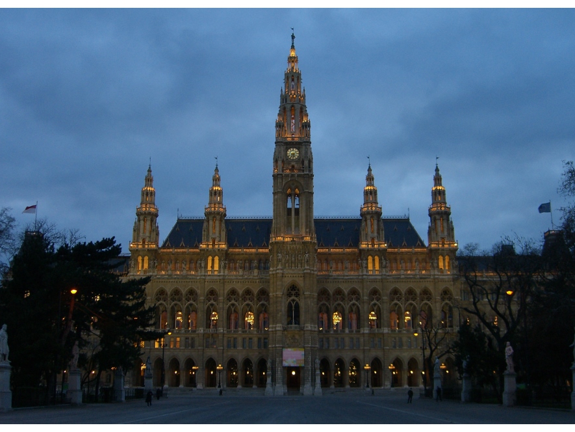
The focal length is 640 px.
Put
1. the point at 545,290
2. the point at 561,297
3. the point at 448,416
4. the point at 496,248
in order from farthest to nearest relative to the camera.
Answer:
the point at 496,248 → the point at 545,290 → the point at 561,297 → the point at 448,416

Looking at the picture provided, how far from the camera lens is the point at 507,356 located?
48221 millimetres

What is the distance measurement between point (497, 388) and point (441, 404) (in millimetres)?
14481

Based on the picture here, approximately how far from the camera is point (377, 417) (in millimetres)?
34099

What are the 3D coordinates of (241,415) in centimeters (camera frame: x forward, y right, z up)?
(3667, -263, -1136)

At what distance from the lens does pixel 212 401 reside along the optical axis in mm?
65419

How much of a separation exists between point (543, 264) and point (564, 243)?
30.7 ft

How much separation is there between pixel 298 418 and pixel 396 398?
143 feet

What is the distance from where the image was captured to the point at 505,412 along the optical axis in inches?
1518

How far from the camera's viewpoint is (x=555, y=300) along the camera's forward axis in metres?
46.3

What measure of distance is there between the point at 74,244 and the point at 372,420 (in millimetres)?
45508

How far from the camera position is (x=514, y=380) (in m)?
47.8

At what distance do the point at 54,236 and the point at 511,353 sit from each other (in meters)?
46.8

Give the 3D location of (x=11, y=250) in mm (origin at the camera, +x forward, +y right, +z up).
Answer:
(53973, -23133, -2911)

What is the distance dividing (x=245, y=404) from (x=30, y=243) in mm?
22408

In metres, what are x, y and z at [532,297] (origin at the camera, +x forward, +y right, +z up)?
(57.22, 21.85, -7.27)

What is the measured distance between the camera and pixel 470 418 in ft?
105

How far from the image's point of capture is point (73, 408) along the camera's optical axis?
145 ft

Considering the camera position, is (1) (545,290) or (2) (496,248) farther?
(2) (496,248)

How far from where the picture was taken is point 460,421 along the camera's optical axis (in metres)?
30.2

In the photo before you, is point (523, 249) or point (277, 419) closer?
point (277, 419)

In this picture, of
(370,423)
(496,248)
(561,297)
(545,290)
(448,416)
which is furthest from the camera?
(496,248)
